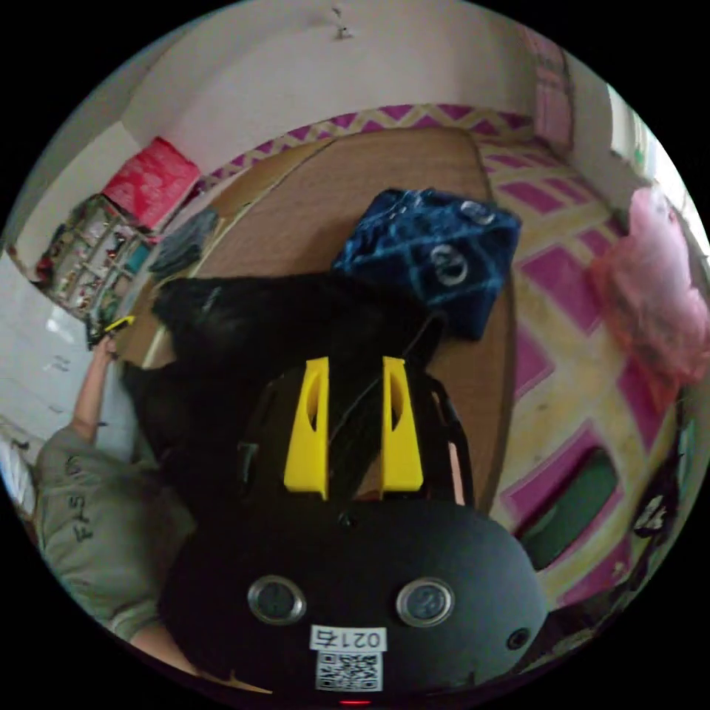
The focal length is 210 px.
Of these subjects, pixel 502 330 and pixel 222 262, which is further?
pixel 222 262

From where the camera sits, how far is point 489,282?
24.9 centimetres

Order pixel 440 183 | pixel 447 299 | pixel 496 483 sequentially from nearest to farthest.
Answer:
1. pixel 496 483
2. pixel 447 299
3. pixel 440 183

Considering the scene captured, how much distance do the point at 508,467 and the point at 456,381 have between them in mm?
134

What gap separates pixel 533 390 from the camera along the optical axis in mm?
228

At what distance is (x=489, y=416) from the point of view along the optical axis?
234mm

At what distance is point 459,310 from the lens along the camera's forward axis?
26.5 cm

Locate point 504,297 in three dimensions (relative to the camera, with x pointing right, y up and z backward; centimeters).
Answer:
(24.3, 10.3, -28.6)

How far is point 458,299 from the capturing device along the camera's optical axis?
0.266 meters

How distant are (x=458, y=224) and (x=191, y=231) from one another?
98.6cm

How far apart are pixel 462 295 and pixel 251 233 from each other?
73.2 centimetres

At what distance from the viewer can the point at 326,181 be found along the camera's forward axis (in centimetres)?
64.8

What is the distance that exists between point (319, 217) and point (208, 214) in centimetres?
59.6

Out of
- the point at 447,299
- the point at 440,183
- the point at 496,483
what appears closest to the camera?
the point at 496,483

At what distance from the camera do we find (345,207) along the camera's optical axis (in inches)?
20.21

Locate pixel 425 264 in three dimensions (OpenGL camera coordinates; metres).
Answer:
(0.107, 0.147, -0.293)

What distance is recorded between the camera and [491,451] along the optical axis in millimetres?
217

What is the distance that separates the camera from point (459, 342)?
283 mm

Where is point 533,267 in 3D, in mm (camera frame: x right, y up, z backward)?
(340, 178, -292)

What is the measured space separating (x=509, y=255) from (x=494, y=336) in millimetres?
135

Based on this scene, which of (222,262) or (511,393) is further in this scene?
(222,262)

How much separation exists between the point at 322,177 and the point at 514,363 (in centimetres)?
96.8

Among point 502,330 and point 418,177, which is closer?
point 502,330
